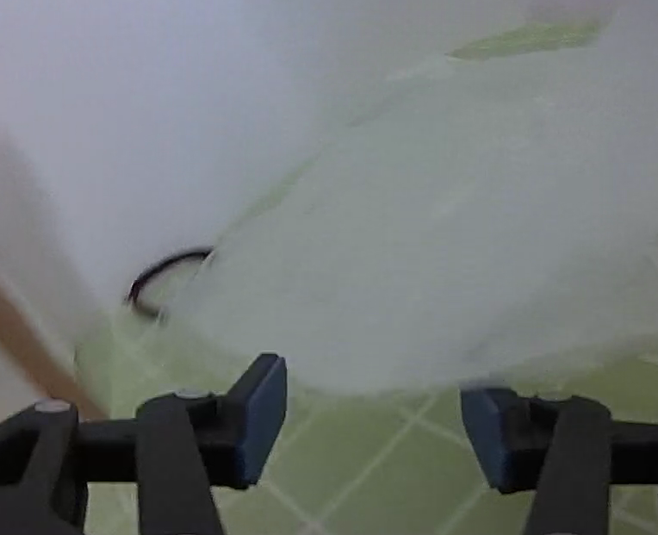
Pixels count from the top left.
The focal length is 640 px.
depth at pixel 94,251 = 39 cm
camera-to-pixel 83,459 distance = 9 cm
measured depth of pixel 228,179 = 43 cm
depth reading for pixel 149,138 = 40 cm
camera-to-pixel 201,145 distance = 42 cm
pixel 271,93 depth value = 44 cm
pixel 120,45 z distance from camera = 37 cm
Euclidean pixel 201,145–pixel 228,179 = 3 cm
